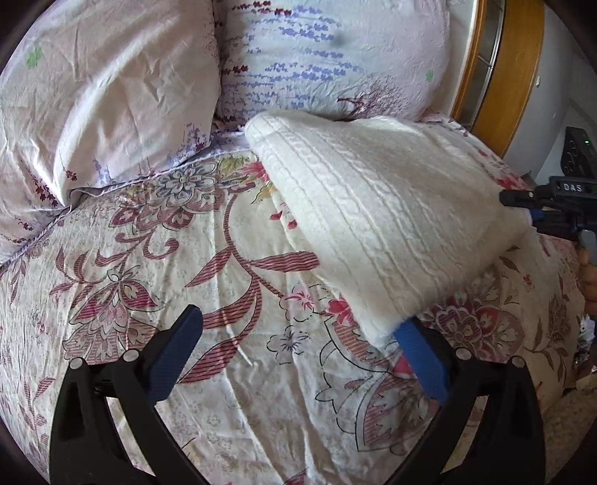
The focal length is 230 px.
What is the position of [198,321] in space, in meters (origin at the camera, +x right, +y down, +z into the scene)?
(-0.049, 0.038, 0.101)

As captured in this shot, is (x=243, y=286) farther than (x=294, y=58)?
No

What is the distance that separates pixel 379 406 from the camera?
0.323 feet

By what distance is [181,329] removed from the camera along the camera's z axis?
8.4 centimetres

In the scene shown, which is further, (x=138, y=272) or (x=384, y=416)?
(x=138, y=272)

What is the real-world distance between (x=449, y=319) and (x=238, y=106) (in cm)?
30.0

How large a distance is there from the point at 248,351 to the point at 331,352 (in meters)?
0.047

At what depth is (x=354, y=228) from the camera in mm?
126

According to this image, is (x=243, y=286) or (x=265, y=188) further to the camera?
(x=265, y=188)

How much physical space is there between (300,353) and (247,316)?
0.126 ft

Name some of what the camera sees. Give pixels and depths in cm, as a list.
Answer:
- floral bed (149,261): 14.9 cm
- pillows (328,63): 20.9 cm

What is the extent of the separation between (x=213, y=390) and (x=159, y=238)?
0.124m

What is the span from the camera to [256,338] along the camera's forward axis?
4.74 inches

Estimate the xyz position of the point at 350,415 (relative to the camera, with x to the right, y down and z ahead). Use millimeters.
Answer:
(29, 93, 97)

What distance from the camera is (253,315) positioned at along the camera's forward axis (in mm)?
131

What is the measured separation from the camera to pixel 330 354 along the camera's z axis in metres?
0.119

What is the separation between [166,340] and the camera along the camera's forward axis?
7.4 centimetres

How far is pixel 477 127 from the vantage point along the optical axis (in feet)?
3.486
